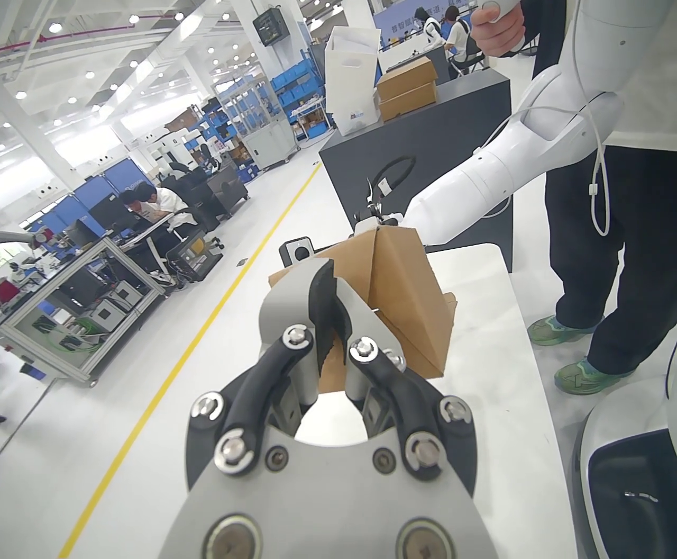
true distance point column 445, row 136 to point column 180, row 59 (feet) = 25.2
point column 216, row 138 to point column 232, row 28 dist (feet) = 9.1
z offset point column 215, row 166 from point column 445, row 136 (feet) = 11.8
camera-to-point column 180, row 59 distance (feet) = 18.1
estimated 3D distance, point column 215, row 166 to point column 138, row 224 (feet) = 7.7
depth to point column 421, row 184 (feet) = 3.5
point column 216, row 138 vs point column 138, row 224 depth delta (feet) = 8.4
camera depth of point column 232, row 28 (feet) = 17.7
